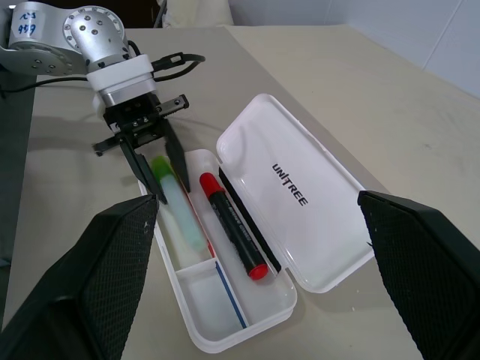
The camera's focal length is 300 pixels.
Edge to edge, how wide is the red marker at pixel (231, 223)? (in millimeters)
17 millimeters.
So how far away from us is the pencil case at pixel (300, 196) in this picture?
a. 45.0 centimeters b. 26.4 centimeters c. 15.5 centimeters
b
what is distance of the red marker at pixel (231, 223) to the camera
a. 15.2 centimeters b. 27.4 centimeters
b
